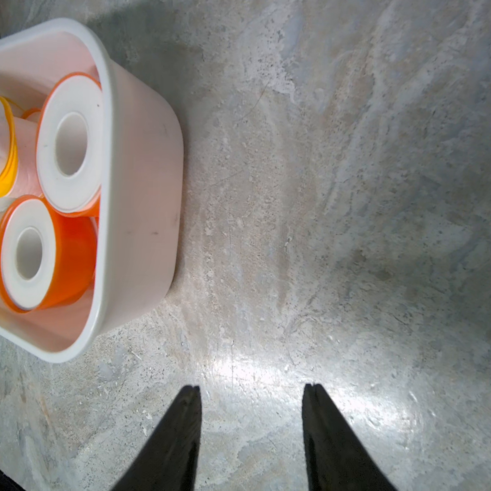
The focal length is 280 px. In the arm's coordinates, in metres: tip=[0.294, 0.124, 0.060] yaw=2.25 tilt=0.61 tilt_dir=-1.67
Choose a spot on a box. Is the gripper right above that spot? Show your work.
Box: pixel (140, 170)
Going straight down, the gripper lands at: (296, 339)
Offset right in the image ≈ -0.066 m
Offset up in the image ≈ 0.081 m
Image right, in the arm's axes = (cos(yaw), sin(yaw)) = (cos(2.25), sin(2.25)) = (-0.628, 0.778)
Image up, in the arm's axes = (-sin(yaw), cos(yaw)) = (-0.778, -0.628)
Move = offset right * image right + offset up * image up = -0.066 * (-0.628, 0.778) + 0.081 * (-0.778, -0.628) = (-0.022, -0.102) m
New position = tip + move = (0.294, 0.124) + (-0.022, -0.102) = (0.272, 0.022) m
Distance to move = sqrt((-0.022)^2 + (-0.102)^2) = 0.104 m
Lined up (within 0.02 m)? 0.104 >= 0.02, so no
